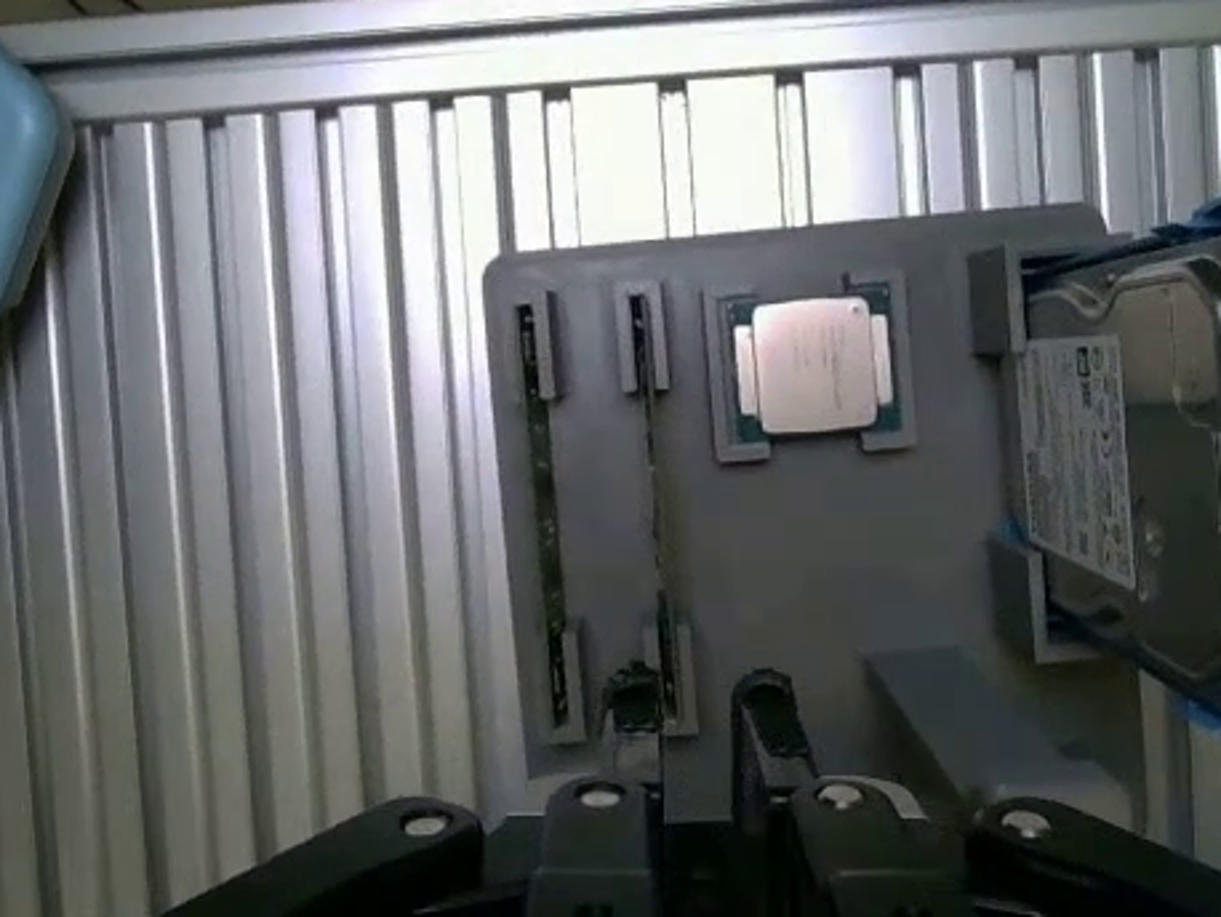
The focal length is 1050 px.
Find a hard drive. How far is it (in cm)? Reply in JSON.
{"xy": [1190, 515], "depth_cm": 22.1}
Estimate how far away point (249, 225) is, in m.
0.360
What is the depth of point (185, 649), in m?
0.364
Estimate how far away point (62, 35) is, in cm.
35.8
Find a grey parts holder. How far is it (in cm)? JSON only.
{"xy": [830, 555], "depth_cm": 34.9}
